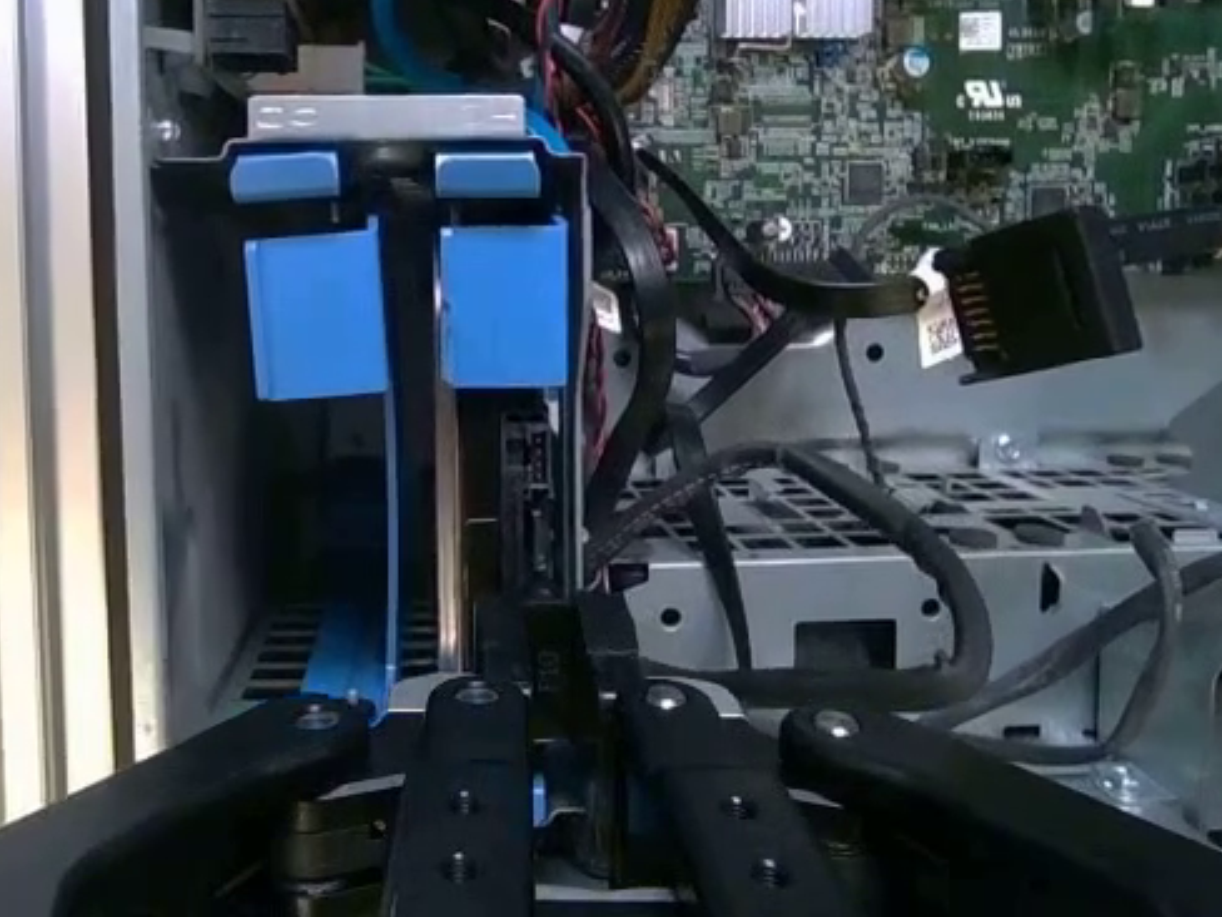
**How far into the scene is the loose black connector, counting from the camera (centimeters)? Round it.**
9

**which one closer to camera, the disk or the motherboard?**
disk

